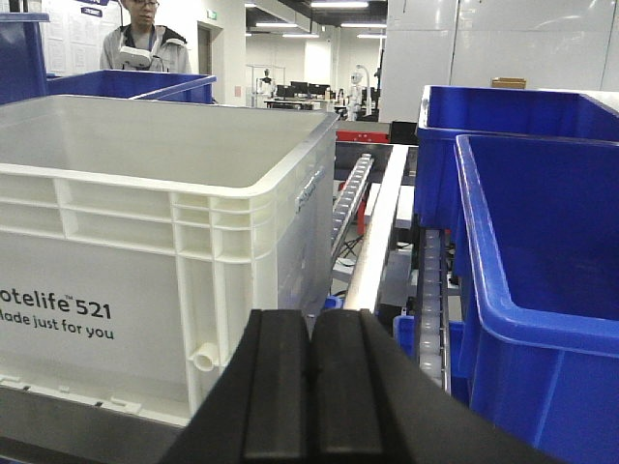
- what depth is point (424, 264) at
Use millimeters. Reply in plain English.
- Close to 720 millimeters.
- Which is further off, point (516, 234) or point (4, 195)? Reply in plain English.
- My answer is point (516, 234).
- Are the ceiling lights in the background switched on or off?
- The ceiling lights are switched on.
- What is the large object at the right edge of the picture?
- A blue plastic bin.
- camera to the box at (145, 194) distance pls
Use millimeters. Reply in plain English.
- 332 millimeters.
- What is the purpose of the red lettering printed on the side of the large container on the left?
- The lettering is black, not red.
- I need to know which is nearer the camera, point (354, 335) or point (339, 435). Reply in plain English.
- The closer one is point (339, 435).
